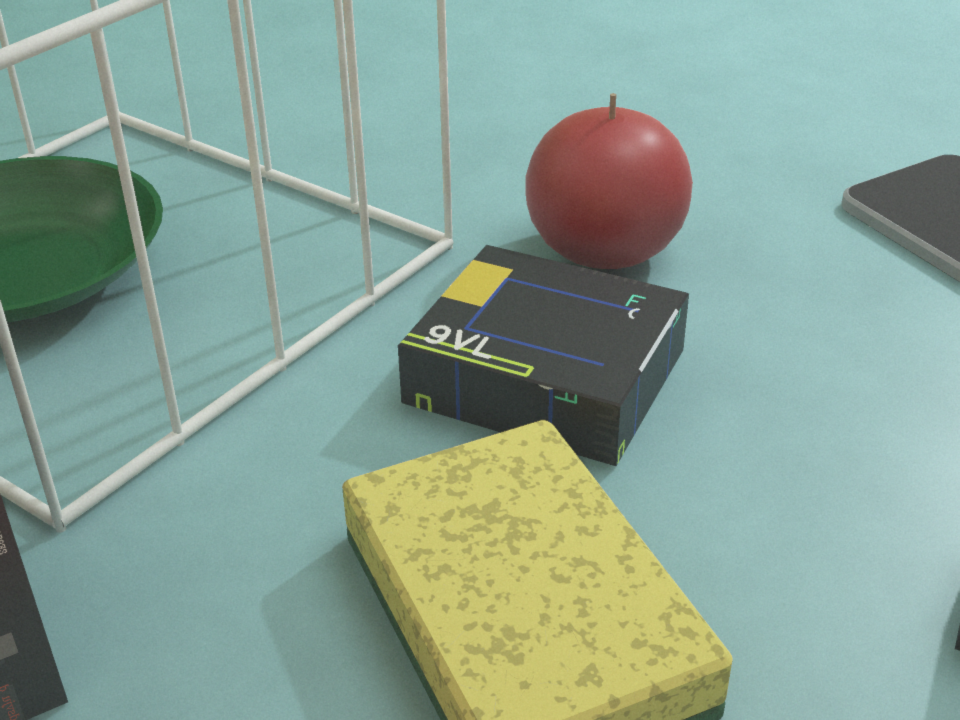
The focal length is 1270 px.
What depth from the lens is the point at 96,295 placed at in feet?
1.717

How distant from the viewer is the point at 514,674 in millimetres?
333

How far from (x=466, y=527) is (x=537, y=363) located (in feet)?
0.264

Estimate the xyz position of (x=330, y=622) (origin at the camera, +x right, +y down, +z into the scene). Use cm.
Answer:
(-4.5, 7.9, 38.1)

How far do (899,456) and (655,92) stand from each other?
0.295 meters

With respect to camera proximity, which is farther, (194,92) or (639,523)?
(194,92)

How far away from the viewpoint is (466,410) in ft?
1.477

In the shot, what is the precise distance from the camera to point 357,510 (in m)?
0.385

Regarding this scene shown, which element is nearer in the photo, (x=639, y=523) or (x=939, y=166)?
(x=639, y=523)

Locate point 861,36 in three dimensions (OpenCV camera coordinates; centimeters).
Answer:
(21.8, -18.5, 72.5)

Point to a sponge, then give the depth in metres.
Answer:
(529, 588), 0.357 metres

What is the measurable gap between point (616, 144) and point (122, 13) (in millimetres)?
206

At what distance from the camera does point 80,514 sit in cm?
41.6

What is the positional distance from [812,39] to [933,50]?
0.066 meters

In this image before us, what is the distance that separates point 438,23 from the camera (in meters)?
0.487

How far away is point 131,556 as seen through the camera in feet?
1.325

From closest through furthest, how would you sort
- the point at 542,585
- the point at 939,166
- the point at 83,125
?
the point at 542,585, the point at 939,166, the point at 83,125

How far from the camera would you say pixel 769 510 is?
0.417 metres
